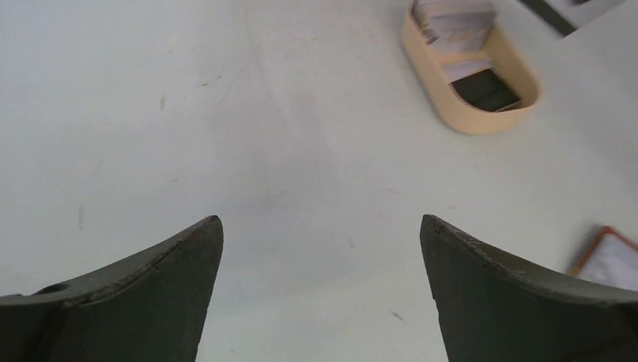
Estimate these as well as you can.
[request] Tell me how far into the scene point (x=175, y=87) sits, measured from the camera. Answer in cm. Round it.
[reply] 38 cm
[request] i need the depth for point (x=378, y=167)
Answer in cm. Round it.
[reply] 34 cm
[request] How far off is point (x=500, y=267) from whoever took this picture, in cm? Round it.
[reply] 9 cm
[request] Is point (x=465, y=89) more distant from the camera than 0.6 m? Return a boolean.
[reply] False
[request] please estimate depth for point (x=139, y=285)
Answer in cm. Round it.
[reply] 8 cm
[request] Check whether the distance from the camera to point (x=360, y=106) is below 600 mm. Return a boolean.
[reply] True
